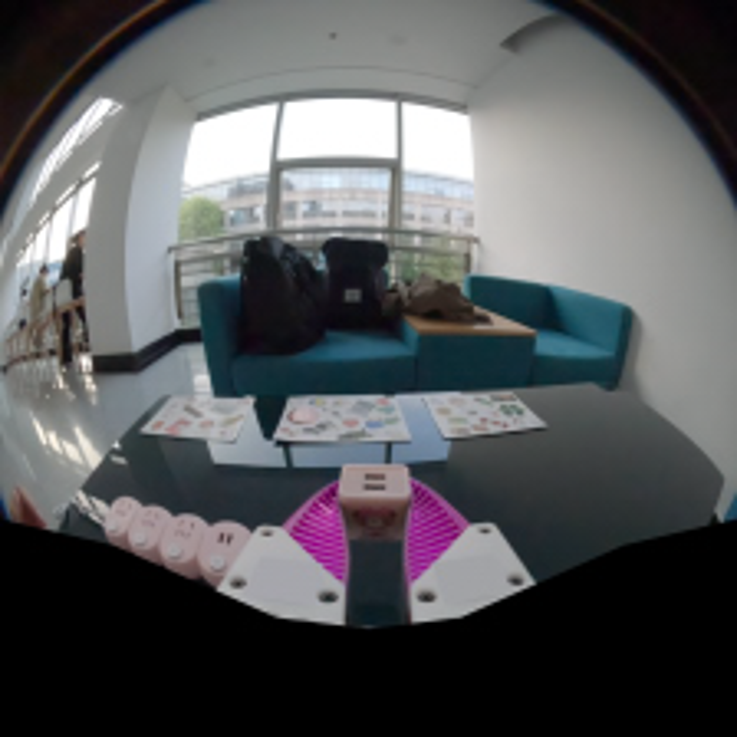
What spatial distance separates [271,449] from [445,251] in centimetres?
288.2

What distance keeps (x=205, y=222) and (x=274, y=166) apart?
972mm

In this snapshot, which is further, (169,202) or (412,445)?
(169,202)

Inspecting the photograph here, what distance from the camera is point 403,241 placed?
2.721 m

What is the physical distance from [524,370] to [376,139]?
9.459ft

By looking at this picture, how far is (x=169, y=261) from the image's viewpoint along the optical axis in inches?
94.19

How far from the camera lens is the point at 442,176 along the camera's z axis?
8.261 feet

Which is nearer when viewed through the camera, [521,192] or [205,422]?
[205,422]

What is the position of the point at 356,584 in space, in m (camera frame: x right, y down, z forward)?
(-0.011, 0.200, 0.209)

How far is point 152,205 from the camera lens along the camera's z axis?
181.6 centimetres

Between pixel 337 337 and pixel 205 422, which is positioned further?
pixel 337 337

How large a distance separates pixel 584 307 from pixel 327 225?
8.029 feet

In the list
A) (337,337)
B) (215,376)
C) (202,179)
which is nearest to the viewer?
(215,376)

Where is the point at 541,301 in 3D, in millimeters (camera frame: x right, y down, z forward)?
(1057, -409, 1509)

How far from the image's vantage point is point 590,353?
993mm

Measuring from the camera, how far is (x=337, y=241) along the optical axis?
125.0 cm

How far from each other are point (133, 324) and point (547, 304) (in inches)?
128.56

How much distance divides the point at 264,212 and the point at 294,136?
0.976 meters

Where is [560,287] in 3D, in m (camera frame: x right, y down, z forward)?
(1.144, -0.476, 1.388)

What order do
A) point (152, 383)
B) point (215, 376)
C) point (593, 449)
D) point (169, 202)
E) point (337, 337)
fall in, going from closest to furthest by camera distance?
point (593, 449), point (215, 376), point (337, 337), point (152, 383), point (169, 202)

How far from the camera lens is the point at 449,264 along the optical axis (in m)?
2.825

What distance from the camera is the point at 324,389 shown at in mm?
897

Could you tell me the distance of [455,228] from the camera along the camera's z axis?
8.945ft
